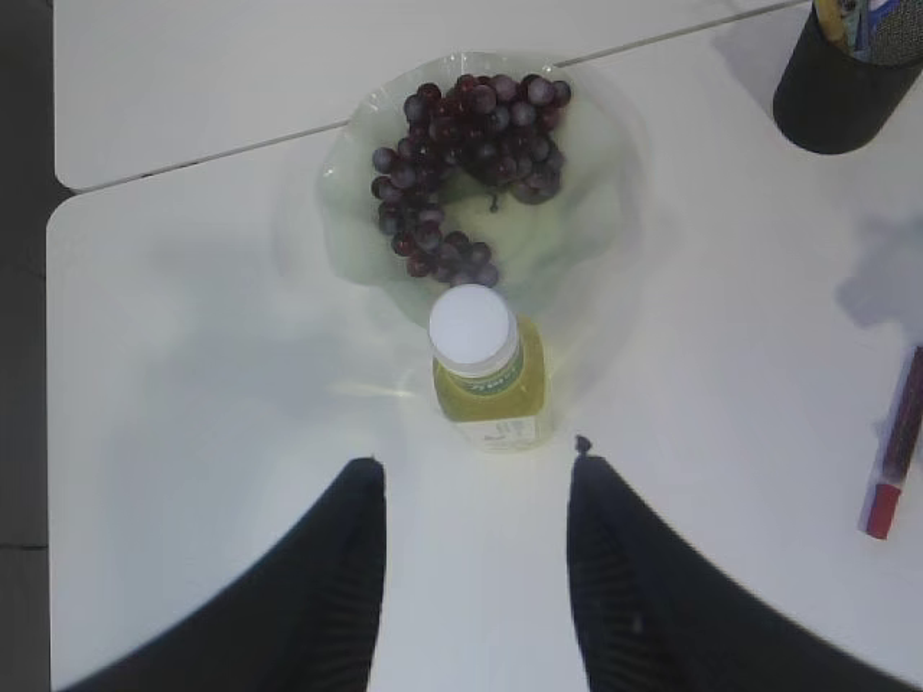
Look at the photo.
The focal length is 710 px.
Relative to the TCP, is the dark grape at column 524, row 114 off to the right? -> Yes
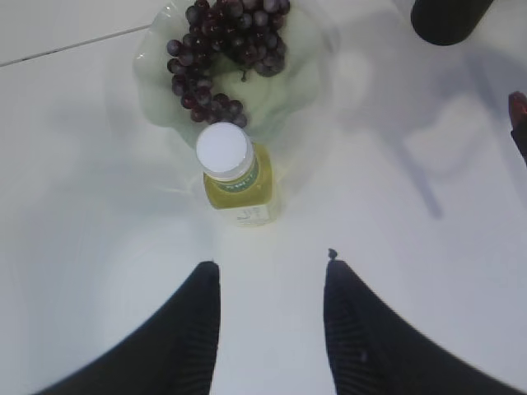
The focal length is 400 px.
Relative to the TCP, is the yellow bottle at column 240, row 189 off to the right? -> No
